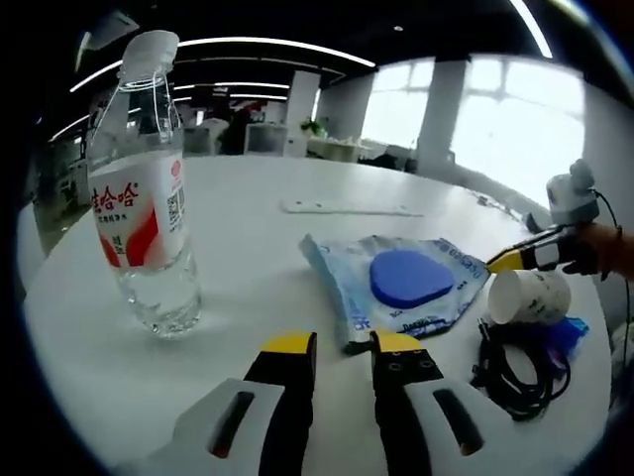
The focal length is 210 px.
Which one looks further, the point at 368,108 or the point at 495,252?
the point at 368,108

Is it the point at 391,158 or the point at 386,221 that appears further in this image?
the point at 391,158

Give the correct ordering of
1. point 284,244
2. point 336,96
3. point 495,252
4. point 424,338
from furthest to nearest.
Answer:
point 336,96
point 495,252
point 284,244
point 424,338

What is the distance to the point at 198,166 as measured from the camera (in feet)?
1.718

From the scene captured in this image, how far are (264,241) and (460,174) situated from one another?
279.0cm

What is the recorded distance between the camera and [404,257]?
22.8 centimetres

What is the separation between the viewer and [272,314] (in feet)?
0.476

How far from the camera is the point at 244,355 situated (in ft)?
0.361

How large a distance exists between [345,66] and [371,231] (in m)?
5.745

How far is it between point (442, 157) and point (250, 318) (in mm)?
1624

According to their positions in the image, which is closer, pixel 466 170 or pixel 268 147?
pixel 268 147

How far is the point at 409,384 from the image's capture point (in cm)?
6.2

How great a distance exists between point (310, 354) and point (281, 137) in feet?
7.262

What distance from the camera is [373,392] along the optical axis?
0.104 m

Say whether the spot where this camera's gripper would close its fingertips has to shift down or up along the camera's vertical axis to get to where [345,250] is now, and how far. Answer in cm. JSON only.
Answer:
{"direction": "up", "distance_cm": 4.3}

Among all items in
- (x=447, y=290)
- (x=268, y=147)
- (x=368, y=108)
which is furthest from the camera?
(x=368, y=108)

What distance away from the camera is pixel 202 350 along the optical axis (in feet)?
0.336

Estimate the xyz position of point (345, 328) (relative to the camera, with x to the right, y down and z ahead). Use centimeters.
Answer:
(0.5, 5.7, 13.2)

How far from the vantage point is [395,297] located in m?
0.169

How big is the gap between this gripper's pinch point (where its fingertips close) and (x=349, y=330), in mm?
13

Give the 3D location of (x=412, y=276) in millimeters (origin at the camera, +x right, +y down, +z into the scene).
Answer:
(76, 33, 200)

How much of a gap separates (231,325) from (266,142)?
2.148 meters

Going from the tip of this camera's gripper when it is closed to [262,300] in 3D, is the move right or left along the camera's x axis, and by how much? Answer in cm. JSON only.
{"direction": "left", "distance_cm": 5.7}

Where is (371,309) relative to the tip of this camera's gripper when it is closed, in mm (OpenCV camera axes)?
(30, 2, 34)

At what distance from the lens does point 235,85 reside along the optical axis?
4056 millimetres

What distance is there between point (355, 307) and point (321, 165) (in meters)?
0.689

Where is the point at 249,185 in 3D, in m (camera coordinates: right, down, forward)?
(-0.182, -0.118, 0.398)
